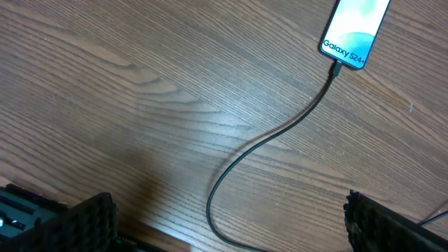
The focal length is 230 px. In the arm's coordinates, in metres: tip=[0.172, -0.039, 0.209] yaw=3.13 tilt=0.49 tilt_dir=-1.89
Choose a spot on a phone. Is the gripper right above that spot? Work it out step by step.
Phone: pixel (358, 16)
Where the gripper would land: (197, 151)
Offset right in the picture ≈ 0.235 m
Offset up in the picture ≈ 0.202 m
Picture right, in the arm's axes = (cos(yaw), sin(yaw)) = (cos(3.13), sin(3.13)) = (-1.000, 0.012)
Picture up, in the arm's axes = (-sin(yaw), cos(yaw)) = (-0.012, -1.000)
Move = offset right × picture right + offset up × picture up = 0.235 × (-1.000, 0.012) + 0.202 × (-0.012, -1.000) = (-0.237, -0.199) m
New position = tip + move = (0.172, -0.039) + (-0.237, -0.199) = (-0.065, -0.238) m
Distance to move = √((-0.237)² + (-0.199)²) = 0.309 m
Lined up (within 0.02 m)? 0.309 ≥ 0.02, so no
